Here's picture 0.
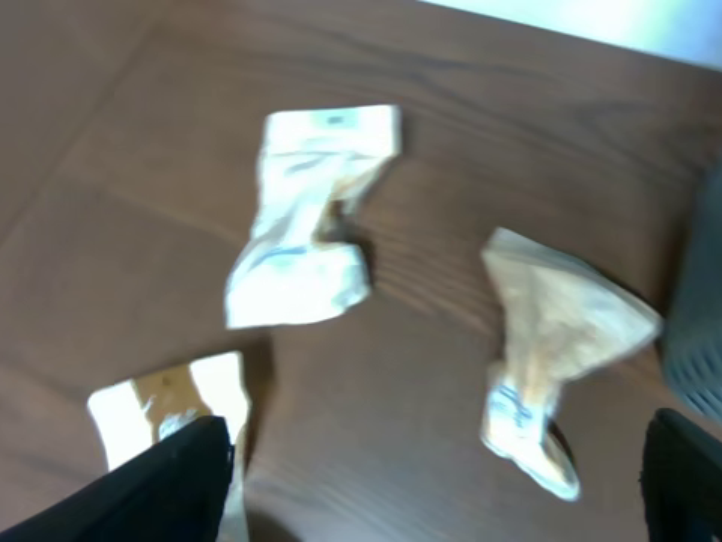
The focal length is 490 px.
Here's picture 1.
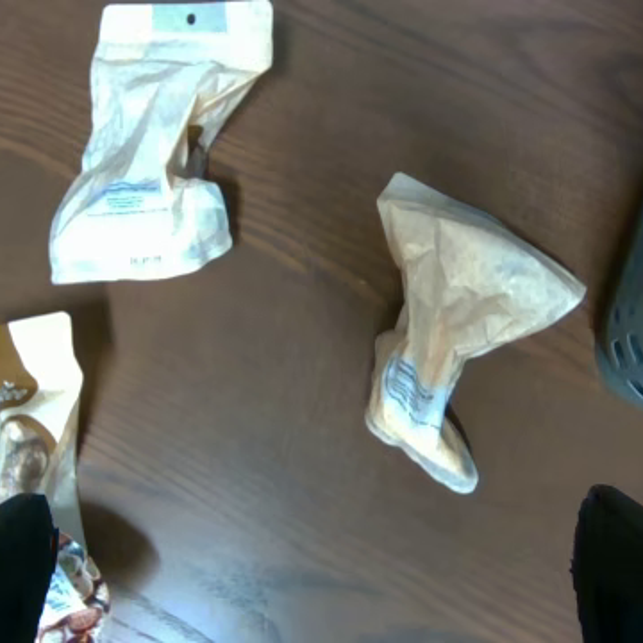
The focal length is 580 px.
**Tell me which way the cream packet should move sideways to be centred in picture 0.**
left

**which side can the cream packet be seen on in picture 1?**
right

